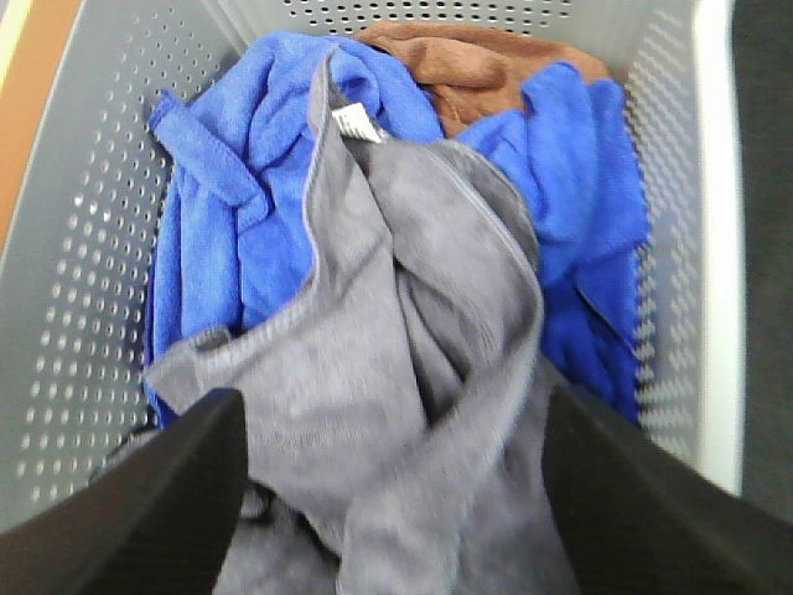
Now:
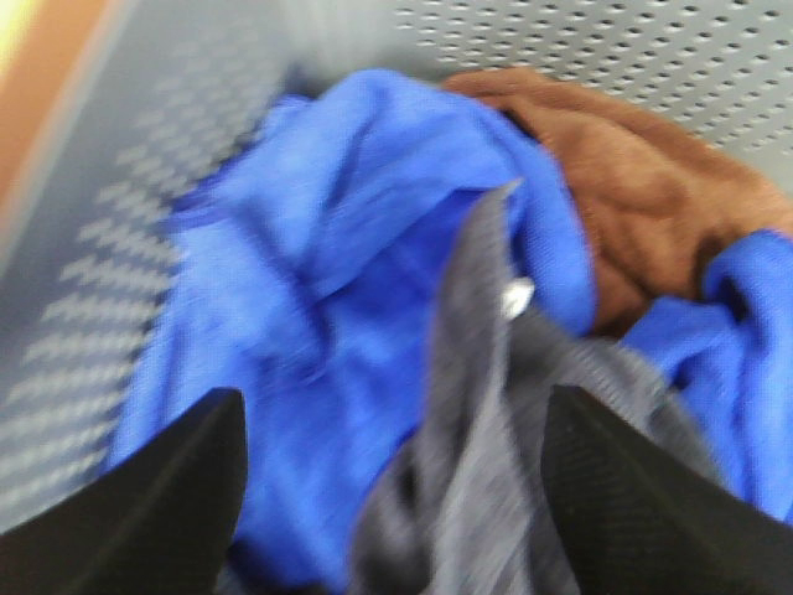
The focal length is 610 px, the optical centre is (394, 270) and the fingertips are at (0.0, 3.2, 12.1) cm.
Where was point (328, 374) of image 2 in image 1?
[274, 211]
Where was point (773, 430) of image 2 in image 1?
[553, 162]
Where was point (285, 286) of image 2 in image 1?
[227, 153]
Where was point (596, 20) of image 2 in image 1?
out of view
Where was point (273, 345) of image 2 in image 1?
[232, 193]
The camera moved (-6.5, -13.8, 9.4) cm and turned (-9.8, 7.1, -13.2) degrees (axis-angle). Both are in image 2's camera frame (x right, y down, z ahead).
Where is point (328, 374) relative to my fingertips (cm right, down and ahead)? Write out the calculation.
In image 1: (274, 211)
Lens distortion: small
Without the rotation = (274, 211) rotated by (9.8, -7.1, 13.2) degrees = (218, 63)
Shift in y = 63 - 374 = -311 px
Pixels from centre = 63 - 270 = -207 px
Depth = (focal length * move down - pixels from centre * move ahead) / shift = (610 * (-13.8) - (-207) * 9.4) / (-311) = (-8418 - (-1945.8)) / (-311) = -6472.2 / (-311) = 20.8 cm
Right of the camera = (x - centre x) * depth / focal length = (328 - 394) * 20.8 / 610 = -2.3 cm
Down from the camera = (y - centre y) * depth / focal length = (374 - 270) * 20.8 / 610 = 3.5 cm
Offset = (right, down, depth) - fingertips = (-2.3, 3.5, 20.8) - (0.0, 3.2, 12.1) = (-2.3, 0.3, 8.7) cm
Between the fingers? no
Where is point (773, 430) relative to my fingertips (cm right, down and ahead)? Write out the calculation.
In image 1: (553, 162)
Lens distortion: small
Without the rotation = (553, 162) rotated by (9.8, -7.1, 13.2) degrees = (512, 87)
Shift in y = 87 - 430 = -343 px
Pixels from centre = 87 - 270 = -183 px
Depth = (focal length * move down - pixels from centre * move ahead) / shift = (610 * (-13.8) - (-183) * 9.4) / (-343) = (-8418 - (-1720.2)) / (-343) = -6697.8 / (-343) = 19.5 cm
Right of the camera = (x - centre x) * depth / focal length = (773 - 394) * 19.5 / 610 = 12.1 cm
Down from the camera = (y - centre y) * depth / focal length = (430 - 270) * 19.5 / 610 = 5.1 cm
Offset = (right, down, depth) - fingertips = (12.1, 5.1, 19.5) - (0.0, 3.2, 12.1) = (12.1, 1.9, 7.4) cm
Between the fingers? no
